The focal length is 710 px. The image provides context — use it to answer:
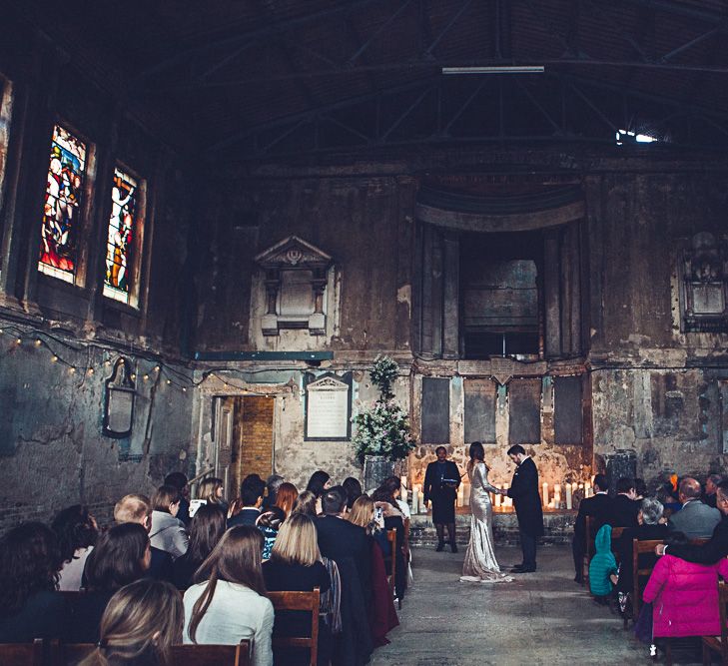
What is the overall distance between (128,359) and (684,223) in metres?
11.1

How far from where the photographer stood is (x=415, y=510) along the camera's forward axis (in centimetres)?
1331

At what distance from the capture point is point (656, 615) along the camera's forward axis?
5430 mm

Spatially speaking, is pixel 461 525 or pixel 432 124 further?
pixel 432 124

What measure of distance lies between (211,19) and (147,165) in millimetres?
2994

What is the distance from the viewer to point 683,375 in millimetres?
13898

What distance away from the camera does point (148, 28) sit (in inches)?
448

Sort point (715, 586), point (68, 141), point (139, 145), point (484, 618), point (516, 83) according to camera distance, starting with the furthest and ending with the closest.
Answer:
1. point (516, 83)
2. point (139, 145)
3. point (68, 141)
4. point (484, 618)
5. point (715, 586)

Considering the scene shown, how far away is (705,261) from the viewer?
557 inches

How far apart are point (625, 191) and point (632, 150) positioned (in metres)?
0.84

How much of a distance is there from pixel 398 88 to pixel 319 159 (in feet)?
7.29

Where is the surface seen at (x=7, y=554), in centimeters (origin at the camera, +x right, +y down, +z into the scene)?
(-156, 97, 313)

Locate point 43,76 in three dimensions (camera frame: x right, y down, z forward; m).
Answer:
(-4.49, -3.59, 9.99)

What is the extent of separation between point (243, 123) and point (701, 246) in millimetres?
9660

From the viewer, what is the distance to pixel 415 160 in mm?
15102

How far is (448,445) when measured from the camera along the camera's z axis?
1573cm

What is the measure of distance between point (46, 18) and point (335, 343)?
7697mm

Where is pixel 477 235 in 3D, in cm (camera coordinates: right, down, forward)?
(279, -240, 1752)

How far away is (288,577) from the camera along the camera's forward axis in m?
4.20

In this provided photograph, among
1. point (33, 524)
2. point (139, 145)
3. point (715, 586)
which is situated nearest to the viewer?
point (33, 524)

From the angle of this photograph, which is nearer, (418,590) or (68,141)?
(418,590)

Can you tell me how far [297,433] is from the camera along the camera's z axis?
14.5 m

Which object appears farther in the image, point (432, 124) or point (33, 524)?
point (432, 124)
